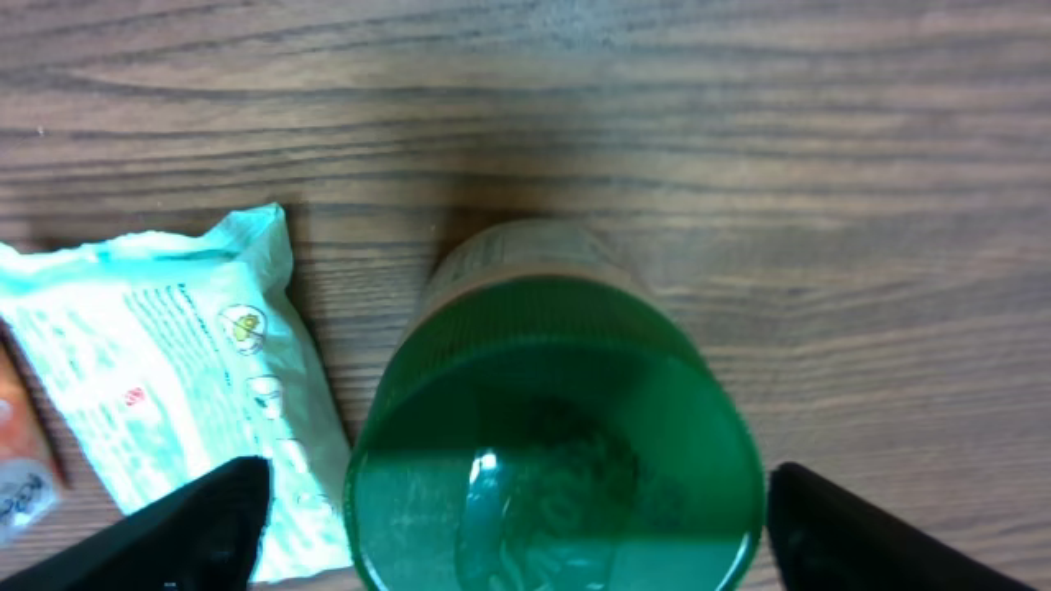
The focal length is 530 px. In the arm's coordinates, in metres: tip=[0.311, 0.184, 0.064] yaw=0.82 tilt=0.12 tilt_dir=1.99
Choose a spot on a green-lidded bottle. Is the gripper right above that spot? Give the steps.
Green-lidded bottle: at (555, 473)
Spot straight below the gripper: (520, 489)
Error right in the image ≈ 0.005 m
Error up in the image ≈ 0.011 m
Image right, in the arm's axes = (cos(yaw), sin(yaw)) = (cos(0.82), sin(0.82)) = (0.682, 0.731)
Image up, in the arm's axes = (-sin(yaw), cos(yaw)) = (-0.731, 0.682)
Move = error right · image right + error up · image up = 0.005 · (0.682, 0.731) + 0.011 · (-0.731, 0.682) = (-0.005, 0.011) m
Goal = tip + move = (0.311, 0.184) + (-0.005, 0.011) = (0.306, 0.195) m
Distance to move = √((-0.005)² + 0.011²) = 0.012 m
Lined up (within 0.02 m)? 0.012 < 0.02, so yes
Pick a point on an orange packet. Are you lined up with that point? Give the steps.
Orange packet: at (30, 481)
Spot straight below the gripper: (520, 489)
Error right in the image ≈ -0.147 m
Error up in the image ≈ -0.044 m
Image right, in the arm's axes = (cos(yaw), sin(yaw)) = (cos(0.82), sin(0.82)) = (0.682, 0.731)
Image up, in the arm's axes = (-sin(yaw), cos(yaw)) = (-0.731, 0.682)
Move = error right · image right + error up · image up = -0.147 · (0.682, 0.731) + (-0.044) · (-0.731, 0.682) = (-0.068, -0.137) m
Goal = tip + move = (0.311, 0.184) + (-0.068, -0.137) = (0.243, 0.047) m
Distance to move = √((-0.068)² + (-0.137)²) = 0.153 m
Lined up (within 0.02 m)? 0.153 ≥ 0.02, so no
